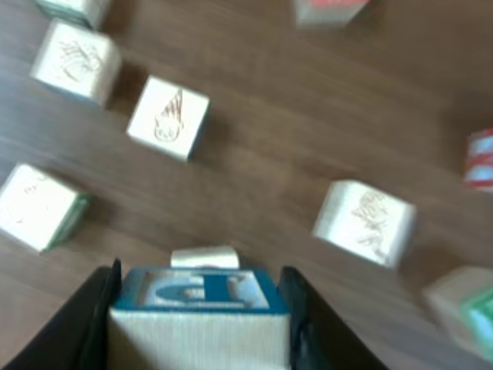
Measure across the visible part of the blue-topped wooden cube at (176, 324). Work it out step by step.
Real size ≈ 2.8 cm
Edge pixels: (110, 324), (288, 324)
Size in pixels = 288 - 110 = 178 px
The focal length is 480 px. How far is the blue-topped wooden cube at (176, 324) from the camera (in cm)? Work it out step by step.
Depth = focal length * real size / size in pixels = 480 * 2.8 / 178 = 7.6 cm
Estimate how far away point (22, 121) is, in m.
0.251
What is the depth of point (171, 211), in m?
0.244
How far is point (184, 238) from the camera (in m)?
0.242
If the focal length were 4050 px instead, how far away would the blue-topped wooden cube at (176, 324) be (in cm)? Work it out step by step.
Depth = focal length * real size / size in pixels = 4050 * 2.8 / 178 = 63.7 cm
